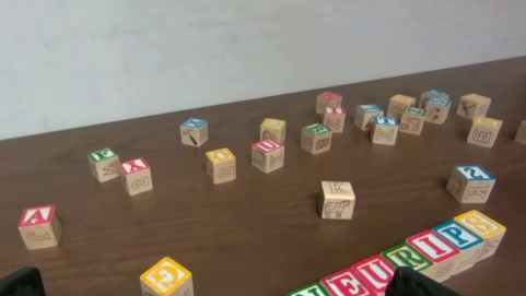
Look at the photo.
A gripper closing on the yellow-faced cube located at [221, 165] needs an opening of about 34 mm.
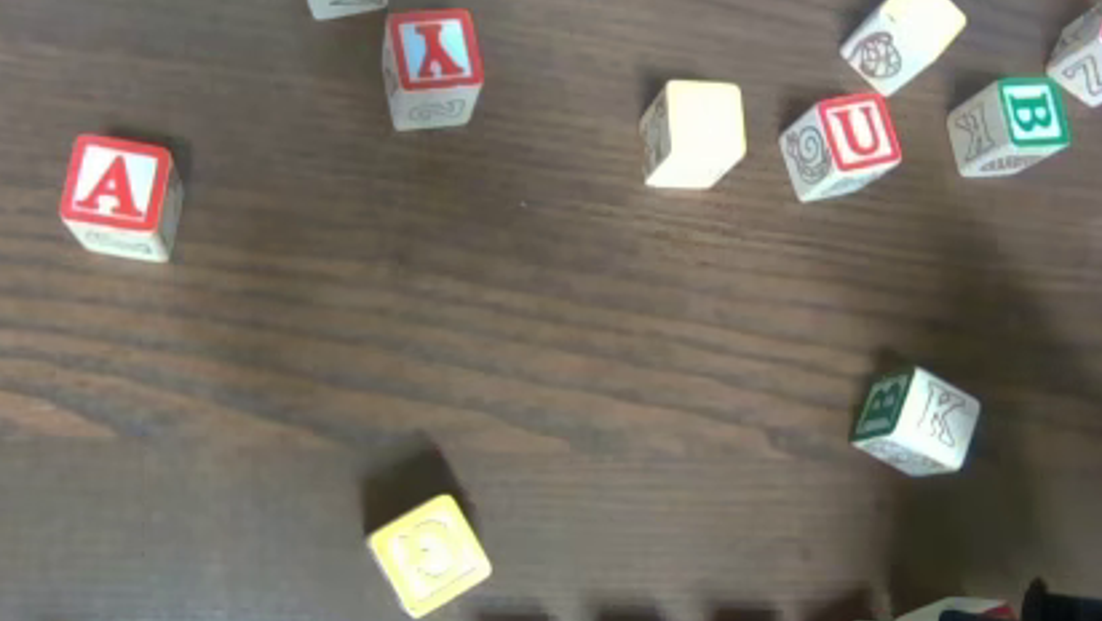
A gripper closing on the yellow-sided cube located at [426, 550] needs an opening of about 30 mm.
